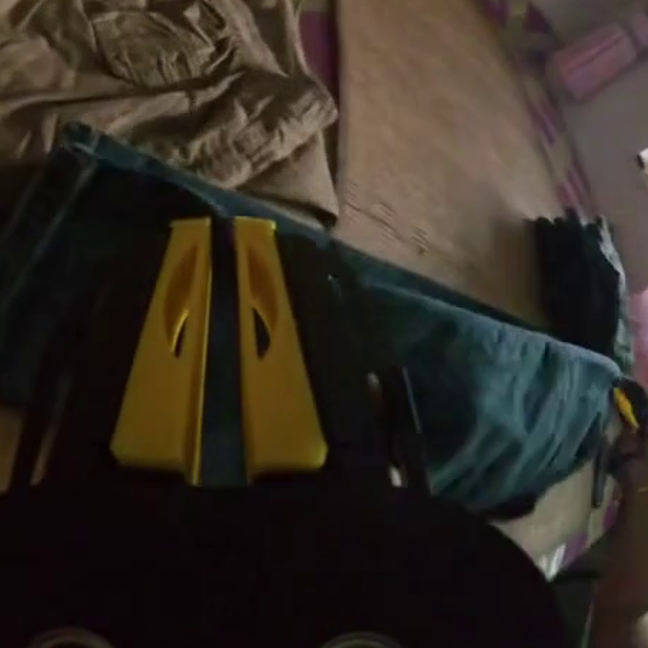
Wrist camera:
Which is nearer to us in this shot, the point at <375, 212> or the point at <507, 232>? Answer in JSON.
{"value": "point at <375, 212>"}
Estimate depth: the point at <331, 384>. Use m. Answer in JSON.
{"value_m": 0.081}
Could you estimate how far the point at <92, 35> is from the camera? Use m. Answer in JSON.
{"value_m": 0.250}
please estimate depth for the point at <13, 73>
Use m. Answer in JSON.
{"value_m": 0.204}
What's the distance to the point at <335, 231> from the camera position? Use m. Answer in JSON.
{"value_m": 0.463}
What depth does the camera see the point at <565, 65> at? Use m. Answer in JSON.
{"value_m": 1.562}
